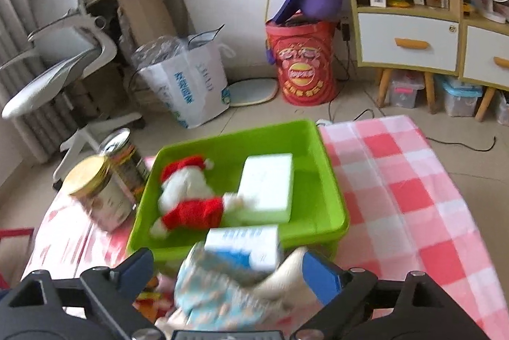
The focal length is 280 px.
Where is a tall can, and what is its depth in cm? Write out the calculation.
Position in the image: (126, 161)
Endpoints: (116, 174), (141, 156)
Span in pixels = sqrt((141 - 116)^2 + (174 - 156)^2) = 31 px
Physical span ≈ 4.6 cm
Distance = focal length * physical span / span in pixels = 280 * 4.6 / 31 = 41.5 cm
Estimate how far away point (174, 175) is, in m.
0.38
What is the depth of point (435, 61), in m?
0.67
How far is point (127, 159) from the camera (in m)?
0.39
